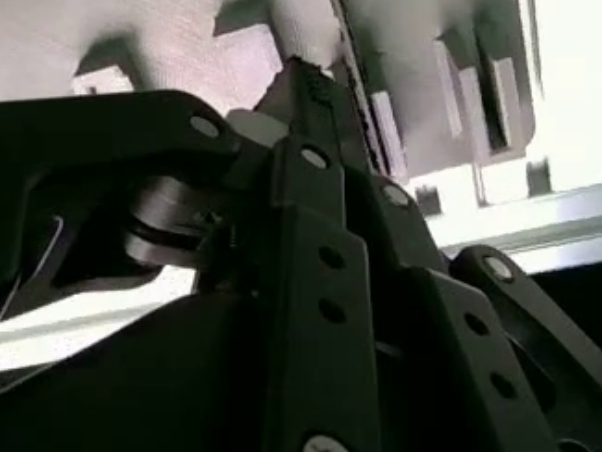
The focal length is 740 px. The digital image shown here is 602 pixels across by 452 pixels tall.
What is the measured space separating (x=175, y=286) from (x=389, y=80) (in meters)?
0.13

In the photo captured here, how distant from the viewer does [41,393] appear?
0.07m

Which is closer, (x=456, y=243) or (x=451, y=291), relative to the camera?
(x=451, y=291)

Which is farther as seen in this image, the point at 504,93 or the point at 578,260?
the point at 578,260

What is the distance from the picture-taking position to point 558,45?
0.772 ft

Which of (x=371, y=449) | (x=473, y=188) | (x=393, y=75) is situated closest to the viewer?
(x=371, y=449)

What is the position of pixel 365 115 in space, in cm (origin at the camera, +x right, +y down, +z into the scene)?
(1.9, -3.3, 21.5)

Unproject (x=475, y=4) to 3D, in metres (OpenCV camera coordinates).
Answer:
(0.053, -0.068, 0.222)

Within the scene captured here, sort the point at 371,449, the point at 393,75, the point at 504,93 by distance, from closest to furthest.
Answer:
the point at 371,449
the point at 504,93
the point at 393,75

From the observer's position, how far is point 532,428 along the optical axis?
8.5 cm

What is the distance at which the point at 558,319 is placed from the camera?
121 millimetres

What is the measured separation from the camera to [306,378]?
7.6 centimetres

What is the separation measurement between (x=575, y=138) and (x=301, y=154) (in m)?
0.17

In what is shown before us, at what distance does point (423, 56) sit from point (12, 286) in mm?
181

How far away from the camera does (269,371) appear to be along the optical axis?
7.6 cm

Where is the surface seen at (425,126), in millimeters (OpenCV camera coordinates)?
(41, -33, 247)

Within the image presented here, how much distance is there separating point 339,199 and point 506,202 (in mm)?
172

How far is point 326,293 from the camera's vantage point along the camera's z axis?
9.0 centimetres

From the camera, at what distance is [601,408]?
10.7cm

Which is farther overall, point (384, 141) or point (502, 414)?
point (384, 141)

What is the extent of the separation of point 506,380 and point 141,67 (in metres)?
0.17

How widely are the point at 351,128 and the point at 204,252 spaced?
0.05m

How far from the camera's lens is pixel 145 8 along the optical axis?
0.22m
